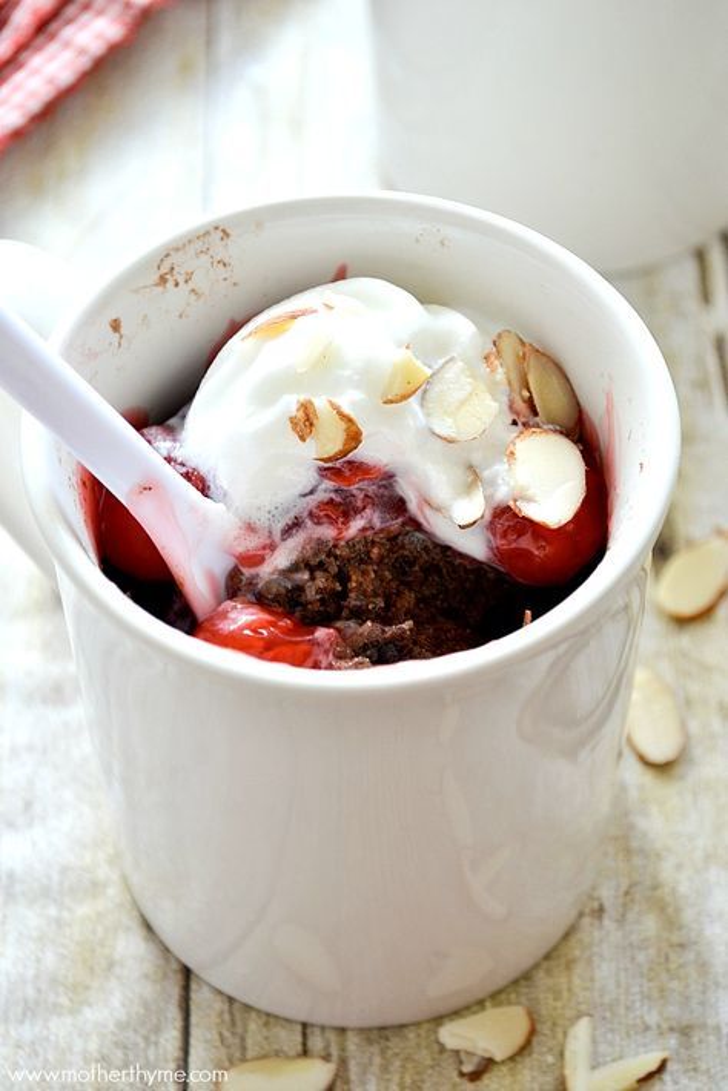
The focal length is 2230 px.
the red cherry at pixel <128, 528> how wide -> Approximately 2.1 cm.
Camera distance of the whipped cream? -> The whipped cream sits about 30.7 cm away.
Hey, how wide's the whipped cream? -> About 4.4 cm.
